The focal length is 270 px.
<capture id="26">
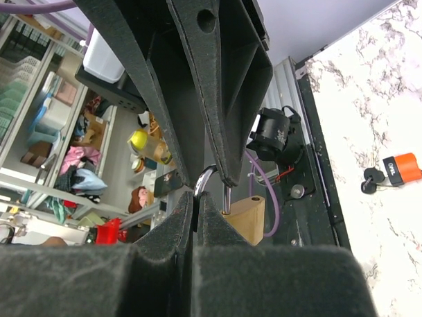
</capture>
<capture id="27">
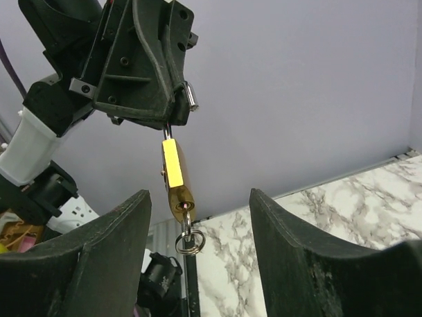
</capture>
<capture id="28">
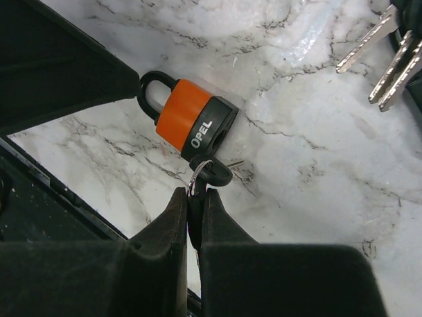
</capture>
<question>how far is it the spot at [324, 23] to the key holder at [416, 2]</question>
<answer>approx 44 mm</answer>
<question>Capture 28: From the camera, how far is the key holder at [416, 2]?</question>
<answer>Approximately 119 mm.</answer>
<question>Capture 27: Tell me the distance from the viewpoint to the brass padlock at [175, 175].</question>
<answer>Maybe 129 mm.</answer>
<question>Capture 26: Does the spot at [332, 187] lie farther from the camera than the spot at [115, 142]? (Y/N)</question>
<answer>N</answer>
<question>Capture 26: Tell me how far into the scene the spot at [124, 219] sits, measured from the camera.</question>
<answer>That's 1025 mm.</answer>
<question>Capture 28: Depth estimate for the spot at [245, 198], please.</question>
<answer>Its depth is about 195 mm.</answer>
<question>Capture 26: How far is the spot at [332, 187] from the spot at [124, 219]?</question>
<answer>Estimated: 775 mm.</answer>
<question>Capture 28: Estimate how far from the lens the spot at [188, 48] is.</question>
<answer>Approximately 184 mm.</answer>
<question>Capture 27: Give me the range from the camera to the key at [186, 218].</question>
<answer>I'd estimate 136 mm.</answer>
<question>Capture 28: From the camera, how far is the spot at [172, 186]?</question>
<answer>I'd say 213 mm.</answer>
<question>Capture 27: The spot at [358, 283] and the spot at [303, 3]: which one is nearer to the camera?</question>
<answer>The spot at [358, 283] is the nearer one.</answer>
